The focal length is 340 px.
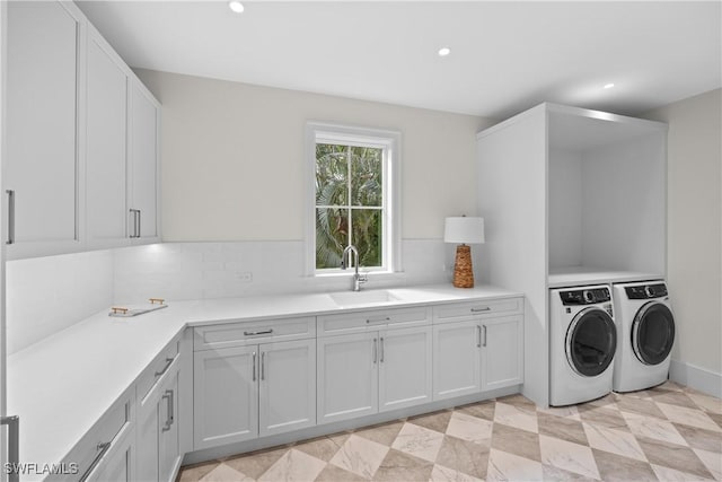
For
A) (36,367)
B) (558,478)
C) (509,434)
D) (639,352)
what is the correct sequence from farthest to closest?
(639,352), (509,434), (558,478), (36,367)

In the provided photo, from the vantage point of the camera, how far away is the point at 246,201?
273 centimetres

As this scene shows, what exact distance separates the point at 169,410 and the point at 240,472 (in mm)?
623

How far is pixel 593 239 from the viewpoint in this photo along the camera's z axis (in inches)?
152

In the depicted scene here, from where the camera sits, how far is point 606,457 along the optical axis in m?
2.12

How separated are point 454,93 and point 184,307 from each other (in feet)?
9.03

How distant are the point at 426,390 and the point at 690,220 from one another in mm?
2789

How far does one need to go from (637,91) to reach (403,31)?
7.60 feet

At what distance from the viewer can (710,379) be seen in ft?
9.49

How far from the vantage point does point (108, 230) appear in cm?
172

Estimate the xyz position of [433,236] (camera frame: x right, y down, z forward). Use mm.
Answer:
(718, -45, 3348)

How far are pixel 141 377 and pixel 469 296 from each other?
87.7 inches

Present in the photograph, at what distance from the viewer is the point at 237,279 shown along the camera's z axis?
8.88 feet

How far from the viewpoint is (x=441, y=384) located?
8.61 feet

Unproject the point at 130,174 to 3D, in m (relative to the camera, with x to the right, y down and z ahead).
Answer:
(-1.35, -0.39, 1.98)

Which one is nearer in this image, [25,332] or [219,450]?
[25,332]

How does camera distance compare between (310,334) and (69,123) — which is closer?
(69,123)

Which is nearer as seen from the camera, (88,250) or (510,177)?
(88,250)

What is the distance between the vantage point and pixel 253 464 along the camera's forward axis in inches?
81.4

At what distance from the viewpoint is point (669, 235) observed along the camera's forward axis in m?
3.16

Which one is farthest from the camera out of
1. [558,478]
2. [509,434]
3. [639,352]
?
[639,352]

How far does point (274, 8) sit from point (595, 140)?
329cm

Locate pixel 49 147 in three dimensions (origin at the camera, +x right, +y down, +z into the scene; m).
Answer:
(-1.14, -0.34, 1.24)
